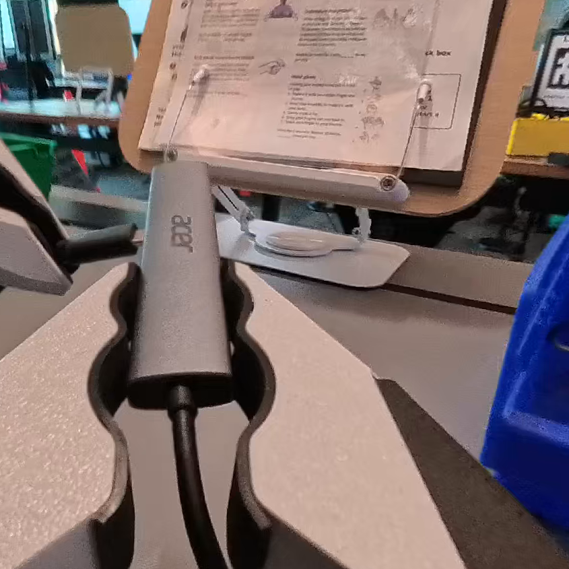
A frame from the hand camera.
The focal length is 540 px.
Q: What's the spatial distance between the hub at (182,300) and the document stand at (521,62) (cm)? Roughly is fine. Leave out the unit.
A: 44
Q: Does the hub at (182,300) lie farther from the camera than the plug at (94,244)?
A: no
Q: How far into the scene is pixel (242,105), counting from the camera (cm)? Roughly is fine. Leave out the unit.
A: 50
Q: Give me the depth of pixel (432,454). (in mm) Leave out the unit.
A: 83
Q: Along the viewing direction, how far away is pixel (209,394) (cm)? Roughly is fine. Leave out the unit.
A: 10
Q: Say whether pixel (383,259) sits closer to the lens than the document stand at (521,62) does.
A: no
